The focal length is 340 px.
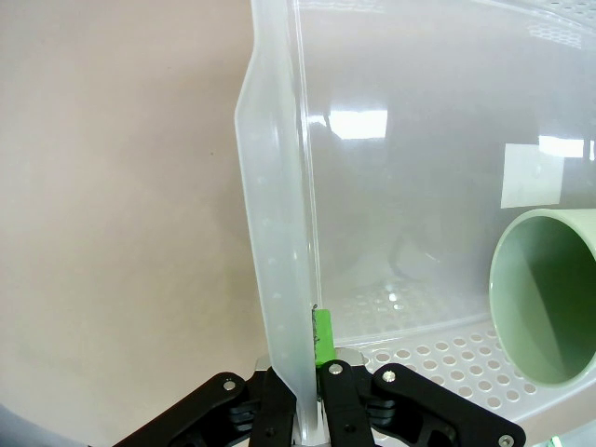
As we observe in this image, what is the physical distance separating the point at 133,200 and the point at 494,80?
216 mm

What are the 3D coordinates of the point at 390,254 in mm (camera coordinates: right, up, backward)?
(52, -15, -184)

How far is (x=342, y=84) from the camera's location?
0.151 meters

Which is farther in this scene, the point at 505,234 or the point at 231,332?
the point at 231,332

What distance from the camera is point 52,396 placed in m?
0.257

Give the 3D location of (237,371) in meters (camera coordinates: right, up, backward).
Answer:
(-0.042, -0.100, -0.220)

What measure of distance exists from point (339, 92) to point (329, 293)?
113 mm

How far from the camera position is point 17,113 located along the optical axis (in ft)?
0.535

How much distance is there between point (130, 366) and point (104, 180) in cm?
14.6

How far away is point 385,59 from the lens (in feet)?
0.483

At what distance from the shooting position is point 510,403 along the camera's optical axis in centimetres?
14.0

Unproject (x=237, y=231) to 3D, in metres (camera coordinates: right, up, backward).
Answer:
(-0.033, -0.002, -0.186)

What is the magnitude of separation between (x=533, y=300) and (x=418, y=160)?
0.123 m

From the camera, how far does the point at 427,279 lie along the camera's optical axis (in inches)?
7.56

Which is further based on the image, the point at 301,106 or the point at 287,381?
the point at 301,106

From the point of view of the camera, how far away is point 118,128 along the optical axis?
0.550ft

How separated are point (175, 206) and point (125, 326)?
0.343ft

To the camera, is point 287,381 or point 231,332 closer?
point 287,381

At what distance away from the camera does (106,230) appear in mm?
189

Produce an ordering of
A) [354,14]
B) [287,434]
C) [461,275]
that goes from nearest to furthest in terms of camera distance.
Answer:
1. [287,434]
2. [354,14]
3. [461,275]

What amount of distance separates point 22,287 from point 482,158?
0.345 m

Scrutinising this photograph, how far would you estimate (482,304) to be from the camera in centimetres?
20.3

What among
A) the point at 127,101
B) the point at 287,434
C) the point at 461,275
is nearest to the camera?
the point at 287,434
